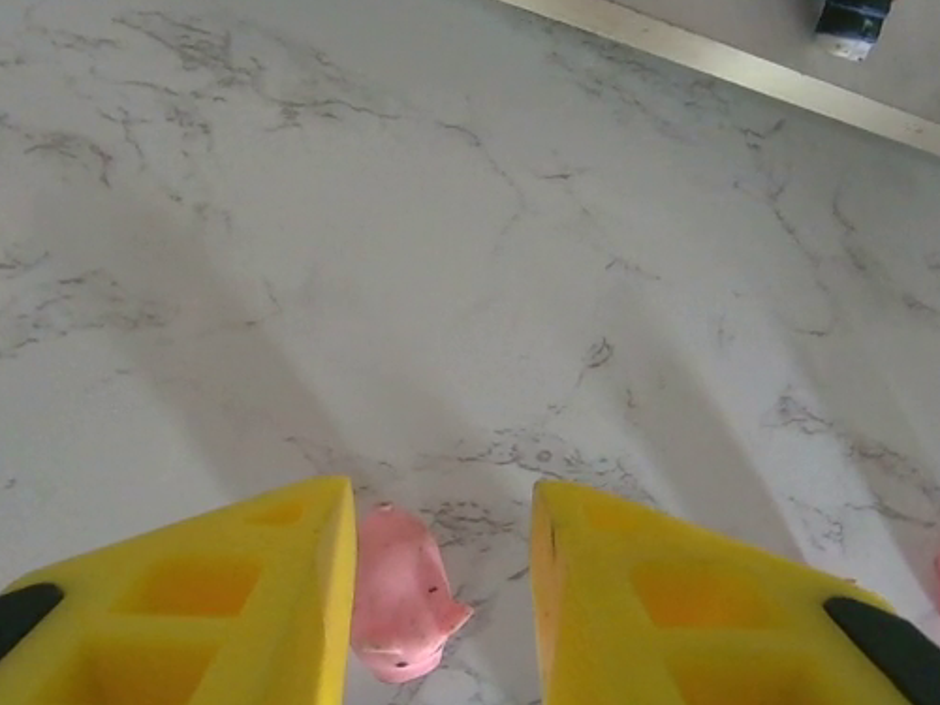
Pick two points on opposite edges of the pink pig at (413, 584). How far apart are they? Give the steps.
Actual size ≈ 4.5 cm
Endpoints: (408, 682), (418, 517)
Size in the image = √((418 - 408)² + (682 - 517)²) = 165 px
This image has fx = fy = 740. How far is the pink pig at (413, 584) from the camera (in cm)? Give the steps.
Depth = focal length × actual size / size in the image = 740 × 4.5 / 165 = 20.2 cm
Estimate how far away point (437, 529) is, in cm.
23.1
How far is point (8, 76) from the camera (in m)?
0.228
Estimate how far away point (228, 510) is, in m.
0.079
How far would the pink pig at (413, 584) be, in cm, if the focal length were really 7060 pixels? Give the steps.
Depth = focal length × actual size / size in the image = 7060 × 4.5 / 165 = 192.5 cm
